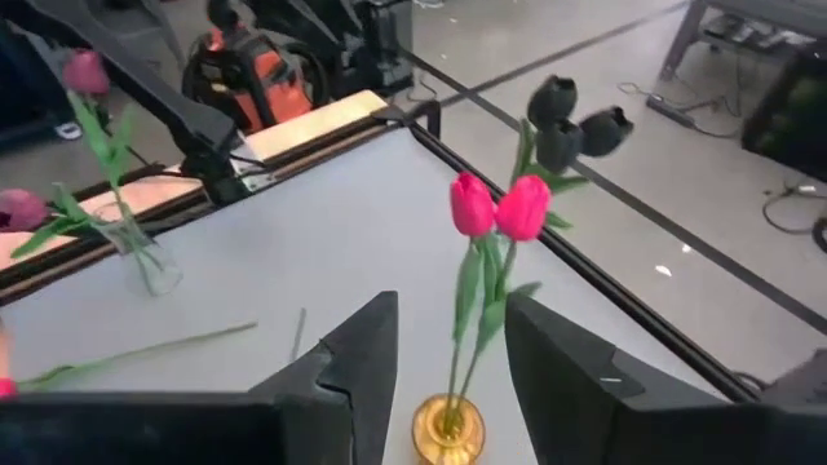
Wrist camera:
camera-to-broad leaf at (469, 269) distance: 32 cm
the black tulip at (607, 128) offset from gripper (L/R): Right: 14 cm
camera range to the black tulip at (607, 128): 33 cm
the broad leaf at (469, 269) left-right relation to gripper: Right
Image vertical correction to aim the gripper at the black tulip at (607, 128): Up
